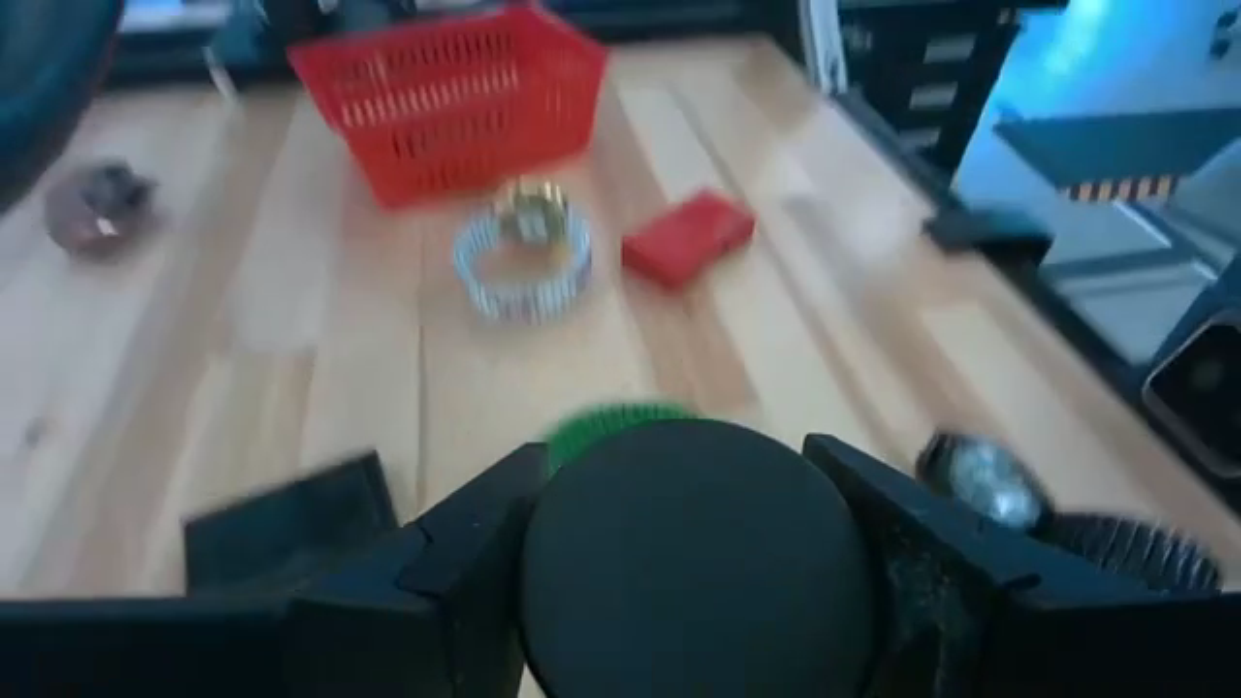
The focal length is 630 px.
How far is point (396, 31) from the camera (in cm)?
37.7
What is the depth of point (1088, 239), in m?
1.669
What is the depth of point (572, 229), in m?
0.295
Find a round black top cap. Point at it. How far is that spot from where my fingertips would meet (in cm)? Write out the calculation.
Where the fingertips would meet: at (682, 465), depth: about 11.0 cm
Round black top cap: at (693, 572), depth: about 7.5 cm
Ahead = object depth - fingertip depth = 7.5 - 11.0 = -3.5 cm
Right of the fingertips: about -0.2 cm
Down from the fingertips: about 0.7 cm
Total distance = sqrt(ahead^2 + right^2 + down^2) = sqrt((-3.5)^2 + (-0.2)^2 + 0.7^2) = 3.6 cm
